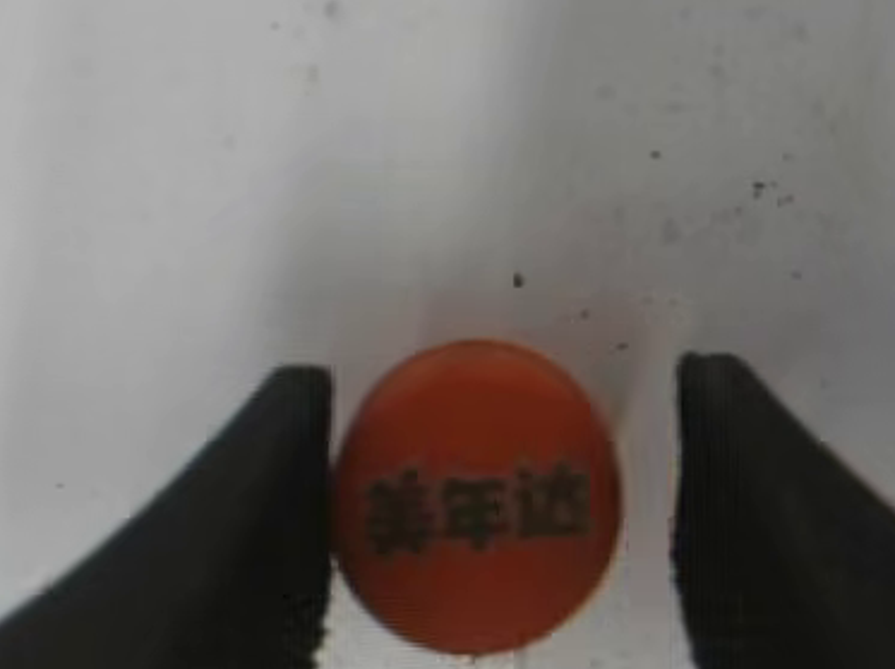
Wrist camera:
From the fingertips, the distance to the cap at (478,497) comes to 13 mm.
